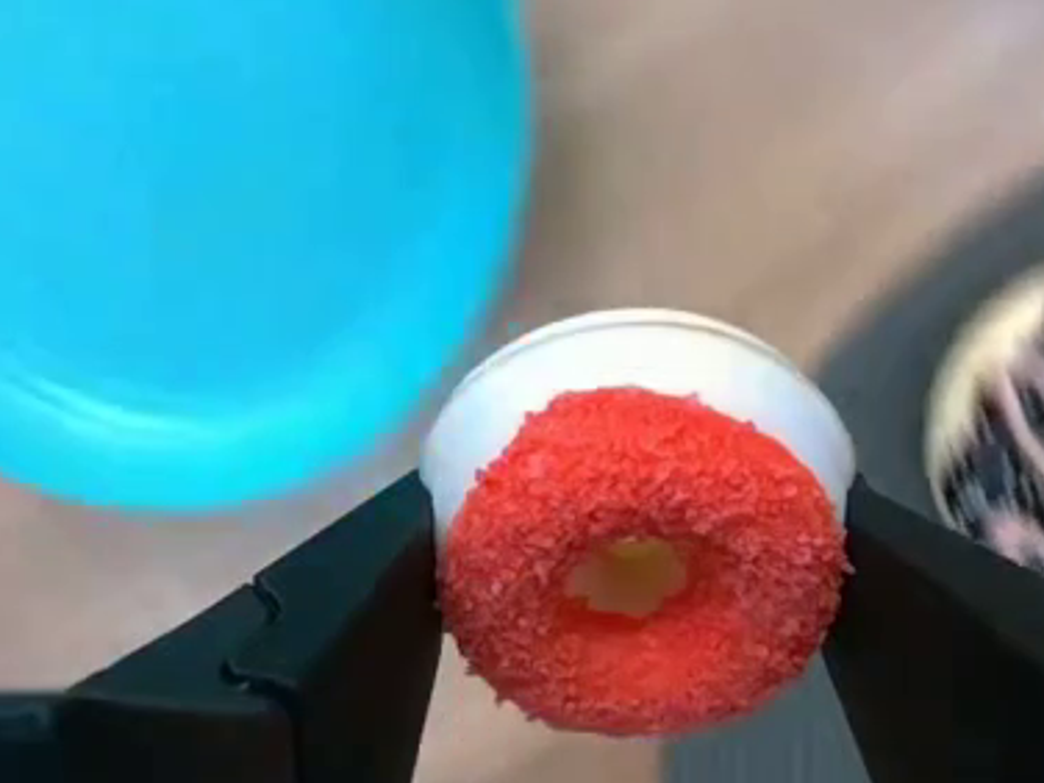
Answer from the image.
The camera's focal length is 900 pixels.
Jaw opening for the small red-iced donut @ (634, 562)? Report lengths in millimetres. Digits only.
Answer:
37
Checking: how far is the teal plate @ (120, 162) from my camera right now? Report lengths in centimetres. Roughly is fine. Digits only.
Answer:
23
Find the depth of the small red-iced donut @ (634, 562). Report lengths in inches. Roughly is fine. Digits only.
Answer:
3
